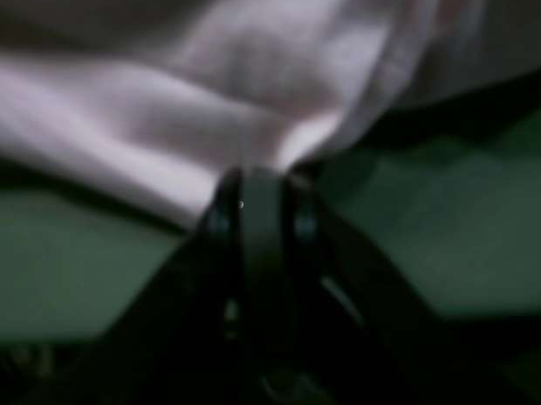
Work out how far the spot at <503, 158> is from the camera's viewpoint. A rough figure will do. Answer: Depth: 12 cm.
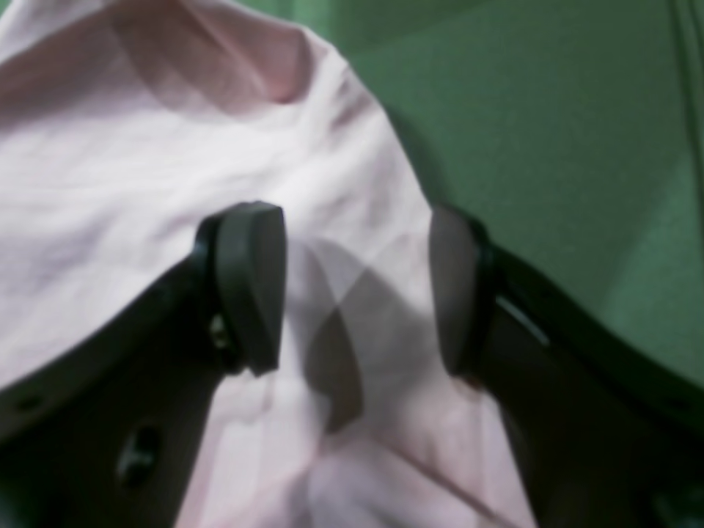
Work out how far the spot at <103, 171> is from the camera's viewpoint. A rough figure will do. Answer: Depth: 15 cm.
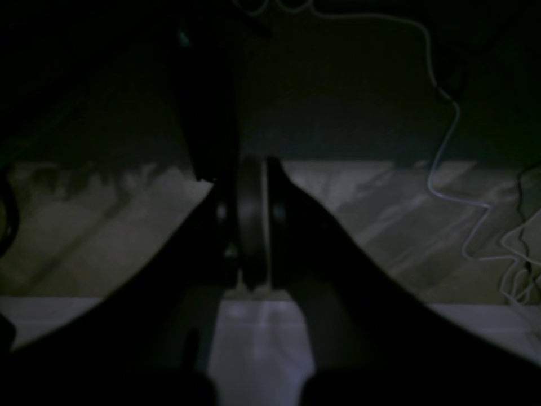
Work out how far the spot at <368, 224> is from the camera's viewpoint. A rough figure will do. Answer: Depth: 89 cm.
